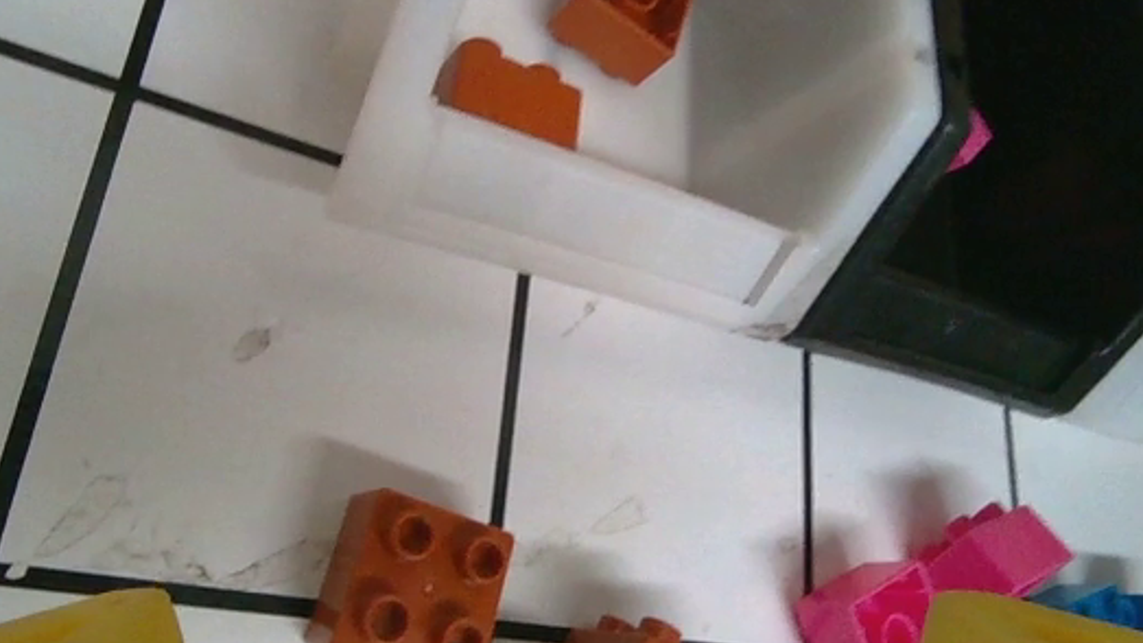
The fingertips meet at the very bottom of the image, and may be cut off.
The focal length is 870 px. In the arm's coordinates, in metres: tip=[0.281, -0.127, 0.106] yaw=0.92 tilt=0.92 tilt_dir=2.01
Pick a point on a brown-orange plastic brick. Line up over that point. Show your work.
Brown-orange plastic brick: at (411, 591)
Spot straight below the gripper: (309, 622)
Error right in the picture ≈ 0.017 m
Error up in the picture ≈ 0.006 m
Picture right, in the arm's axes = (cos(yaw), sin(yaw)) = (cos(0.92), sin(0.92)) = (0.606, 0.796)
Picture up, in the arm's axes = (-sin(yaw), cos(yaw)) = (-0.796, 0.606)
Move = error right * picture right + error up * picture up = 0.017 * (0.606, 0.796) + 0.006 * (-0.796, 0.606) = (0.006, 0.017) m
New position = tip + move = (0.281, -0.127) + (0.006, 0.017) = (0.287, -0.110) m
Distance to move = sqrt(0.006^2 + 0.017^2) = 0.018 m
Lined up before the move (within 0.02 m)? 0.018 < 0.02, so yes
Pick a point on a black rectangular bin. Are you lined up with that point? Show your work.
Black rectangular bin: at (1004, 278)
Spot straight below the gripper: (309, 622)
Error right in the picture ≈ 0.222 m
Error up in the picture ≈ 0.108 m
Picture right, in the arm's axes = (cos(yaw), sin(yaw)) = (cos(0.92), sin(0.92)) = (0.606, 0.796)
Picture up, in the arm's axes = (-sin(yaw), cos(yaw)) = (-0.796, 0.606)
Move = error right * picture right + error up * picture up = 0.222 * (0.606, 0.796) + 0.108 * (-0.796, 0.606) = (0.049, 0.242) m
New position = tip + move = (0.281, -0.127) + (0.049, 0.242) = (0.330, 0.115) m
Distance to move = sqrt(0.049^2 + 0.242^2) = 0.247 m
Lined up (within 0.02 m)? 0.247 >= 0.02, so no
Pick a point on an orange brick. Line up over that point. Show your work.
Orange brick: at (527, 99)
Spot straight below the gripper: (309, 622)
Error right in the picture ≈ 0.032 m
Error up in the picture ≈ 0.111 m
Picture right, in the arm's axes = (cos(yaw), sin(yaw)) = (cos(0.92), sin(0.92)) = (0.606, 0.796)
Picture up, in the arm's axes = (-sin(yaw), cos(yaw)) = (-0.796, 0.606)
Move = error right * picture right + error up * picture up = 0.032 * (0.606, 0.796) + 0.111 * (-0.796, 0.606) = (-0.069, 0.093) m
New position = tip + move = (0.281, -0.127) + (-0.069, 0.093) = (0.212, -0.034) m
Distance to move = sqrt((-0.069)^2 + 0.093^2) = 0.116 m
Lined up before the move (within 0.02 m)? 0.116 >= 0.02, so no
